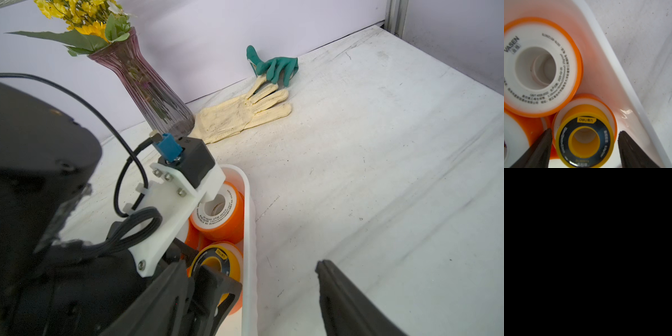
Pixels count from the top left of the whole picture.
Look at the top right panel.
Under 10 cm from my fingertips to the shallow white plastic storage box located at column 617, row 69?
Yes
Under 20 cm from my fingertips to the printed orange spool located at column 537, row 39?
Yes
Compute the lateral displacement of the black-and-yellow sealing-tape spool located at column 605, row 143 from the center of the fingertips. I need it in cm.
1.5 cm to the right
